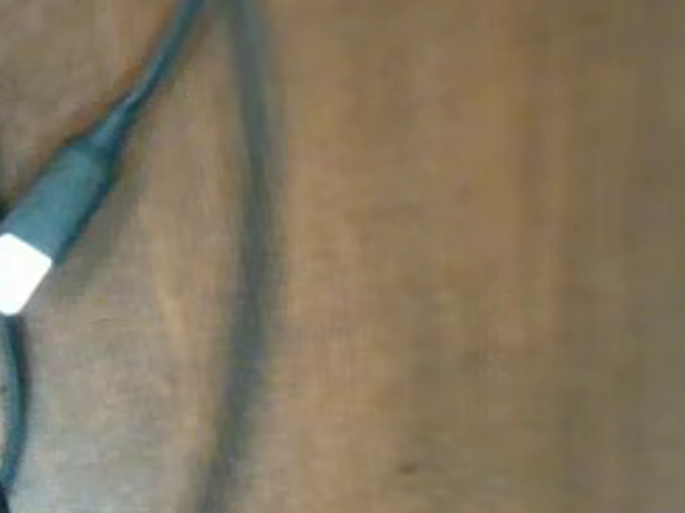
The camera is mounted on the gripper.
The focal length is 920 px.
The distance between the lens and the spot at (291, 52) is 203 millimeters.
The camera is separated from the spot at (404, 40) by 208 millimeters.
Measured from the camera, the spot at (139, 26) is 192 millimeters away.
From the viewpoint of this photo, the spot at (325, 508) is 259 millimeters away.
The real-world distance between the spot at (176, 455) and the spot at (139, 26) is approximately 106 millimeters.
